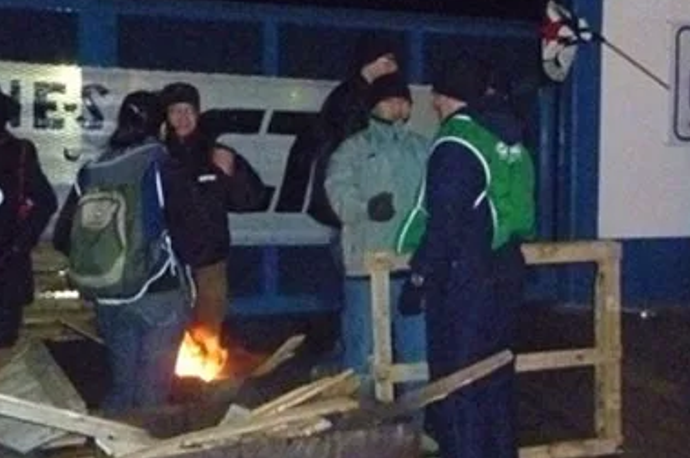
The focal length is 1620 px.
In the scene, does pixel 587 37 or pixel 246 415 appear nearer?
pixel 246 415

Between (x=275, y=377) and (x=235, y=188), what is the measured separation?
1442 millimetres

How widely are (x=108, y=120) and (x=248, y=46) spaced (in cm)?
123

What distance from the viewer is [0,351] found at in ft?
22.8

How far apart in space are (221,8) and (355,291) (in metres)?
4.17

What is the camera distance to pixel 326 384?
19.2ft

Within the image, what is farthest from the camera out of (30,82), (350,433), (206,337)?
(30,82)

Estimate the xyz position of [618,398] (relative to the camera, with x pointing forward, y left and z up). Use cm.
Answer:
(791, -134, -84)

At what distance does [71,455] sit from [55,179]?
4.30 m

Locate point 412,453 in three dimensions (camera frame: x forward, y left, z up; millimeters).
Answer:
(5579, -233, -777)

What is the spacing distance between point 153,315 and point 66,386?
1.60 feet

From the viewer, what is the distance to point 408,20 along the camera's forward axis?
1191cm

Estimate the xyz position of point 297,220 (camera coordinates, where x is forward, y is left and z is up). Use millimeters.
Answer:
(11574, 338, 59)

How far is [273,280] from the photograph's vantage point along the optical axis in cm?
1169

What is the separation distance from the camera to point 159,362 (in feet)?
22.7

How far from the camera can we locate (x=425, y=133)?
1170cm

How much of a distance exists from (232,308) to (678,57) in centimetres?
402

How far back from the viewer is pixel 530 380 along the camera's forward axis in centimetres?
975

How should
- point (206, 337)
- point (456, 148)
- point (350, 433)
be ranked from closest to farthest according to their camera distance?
point (350, 433) → point (456, 148) → point (206, 337)

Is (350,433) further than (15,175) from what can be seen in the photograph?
No

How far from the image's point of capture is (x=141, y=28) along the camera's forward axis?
1113cm

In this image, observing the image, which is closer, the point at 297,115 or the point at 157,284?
the point at 157,284

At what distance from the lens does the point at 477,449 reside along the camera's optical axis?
6935 millimetres
